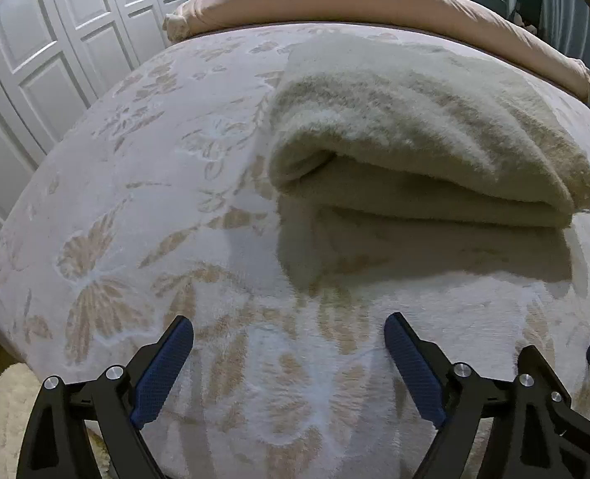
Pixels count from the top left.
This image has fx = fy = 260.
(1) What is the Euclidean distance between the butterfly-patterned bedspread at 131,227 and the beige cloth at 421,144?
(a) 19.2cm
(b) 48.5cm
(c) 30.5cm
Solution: a
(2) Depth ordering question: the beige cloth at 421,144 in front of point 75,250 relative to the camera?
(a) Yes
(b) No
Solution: a
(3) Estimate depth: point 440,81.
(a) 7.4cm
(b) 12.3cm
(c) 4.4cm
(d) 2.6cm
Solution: b
